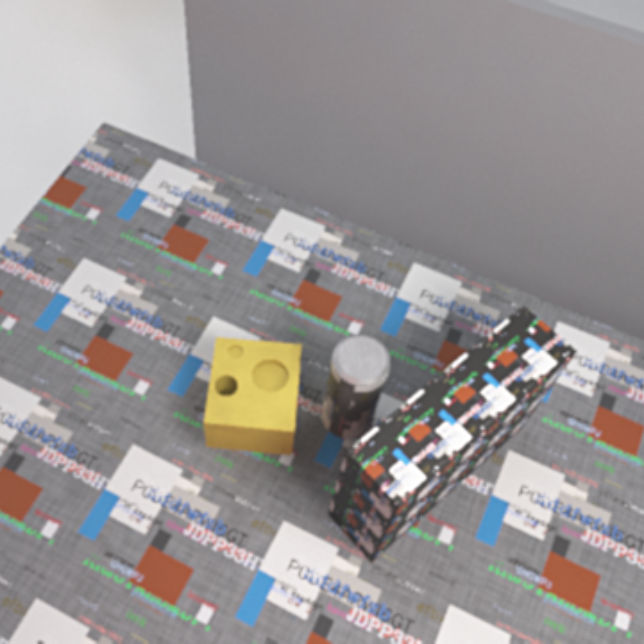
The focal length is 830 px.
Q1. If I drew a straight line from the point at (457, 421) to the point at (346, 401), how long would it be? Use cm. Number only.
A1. 12.7

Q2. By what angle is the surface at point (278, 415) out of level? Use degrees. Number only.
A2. 0

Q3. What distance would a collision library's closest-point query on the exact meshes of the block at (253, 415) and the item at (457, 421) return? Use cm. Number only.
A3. 7.0

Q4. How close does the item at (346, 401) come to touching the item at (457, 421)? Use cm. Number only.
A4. 3.9

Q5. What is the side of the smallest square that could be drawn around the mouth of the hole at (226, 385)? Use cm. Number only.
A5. 2.4

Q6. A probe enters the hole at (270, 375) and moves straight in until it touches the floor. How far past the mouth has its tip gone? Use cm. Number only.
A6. 1.0

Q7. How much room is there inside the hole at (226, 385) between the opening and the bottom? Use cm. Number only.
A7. 3.2

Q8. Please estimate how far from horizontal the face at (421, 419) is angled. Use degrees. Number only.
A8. 0

